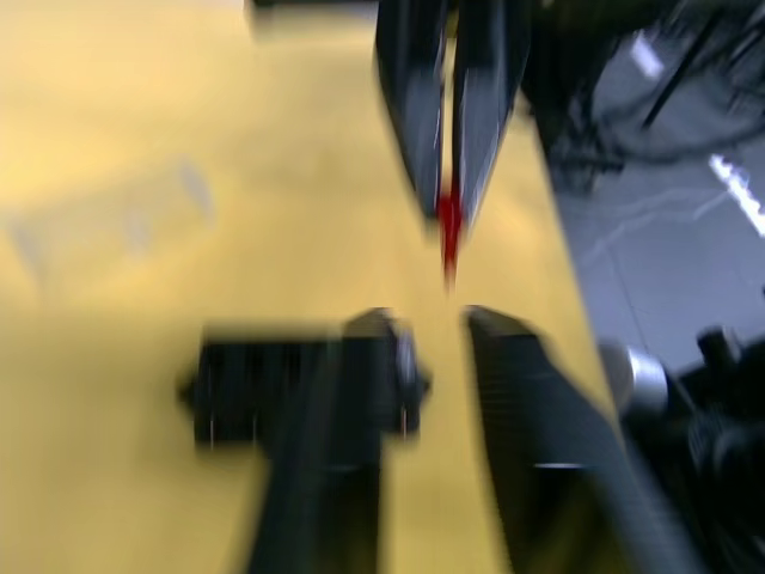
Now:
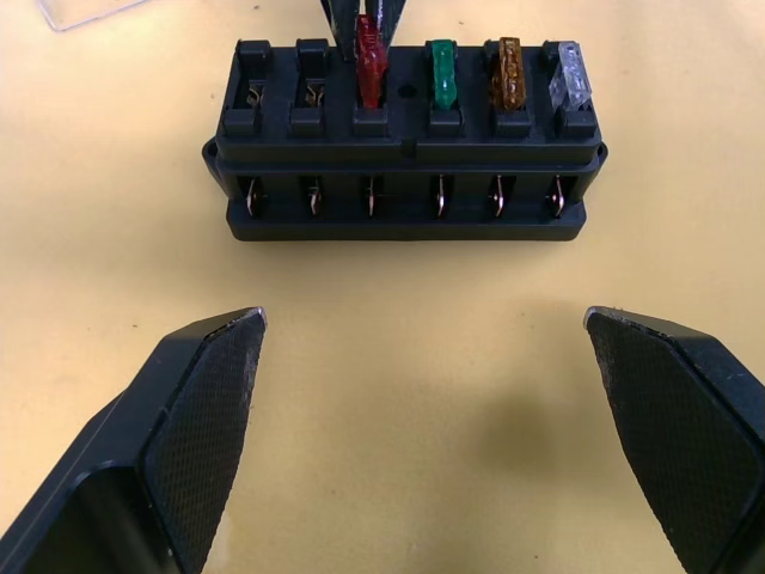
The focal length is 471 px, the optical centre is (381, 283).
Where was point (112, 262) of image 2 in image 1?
[111, 490]
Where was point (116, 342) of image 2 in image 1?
[119, 555]
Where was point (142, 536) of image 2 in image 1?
on the gripper
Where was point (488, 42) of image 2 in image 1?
[367, 336]
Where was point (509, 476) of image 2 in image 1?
out of view
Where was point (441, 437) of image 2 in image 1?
out of view
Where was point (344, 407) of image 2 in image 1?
out of view
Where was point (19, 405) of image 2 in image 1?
out of view
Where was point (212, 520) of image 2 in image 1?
on the gripper
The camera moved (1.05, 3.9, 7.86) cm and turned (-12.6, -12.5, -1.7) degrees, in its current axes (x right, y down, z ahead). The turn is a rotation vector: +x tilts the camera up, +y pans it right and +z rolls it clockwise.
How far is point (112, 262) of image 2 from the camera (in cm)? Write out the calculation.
Same point in image 1: (111, 490)
Lens distortion: small
With the camera's turn undone = (111, 490) rotated by (12.6, 12.5, 1.7) degrees = (243, 358)
Shift in x = 243 - 112 = 131 px
Pixels from centre = 243 - 381 = -138 px
Depth = (focal length * move right - pixels from centre * move ahead) / shift = (471 * 1.05 - (-138) * 7.86) / 131 = (494.55 - (-1084.68)) / 131 = 1579.23 / 131 = 12.1 cm
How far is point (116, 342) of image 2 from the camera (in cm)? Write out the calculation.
Same point in image 1: (119, 555)
Lens distortion: small
With the camera's turn undone = (119, 555) rotated by (12.6, 12.5, 1.7) degrees = (252, 409)
Shift in x = 252 - 116 = 136 px
Pixels from centre = 252 - 381 = -129 px
Depth = (focal length * move right - pixels from centre * move ahead) / shift = (471 * 1.05 - (-129) * 7.86) / 136 = (494.55 - (-1013.94)) / 136 = 1508.49 / 136 = 11.1 cm
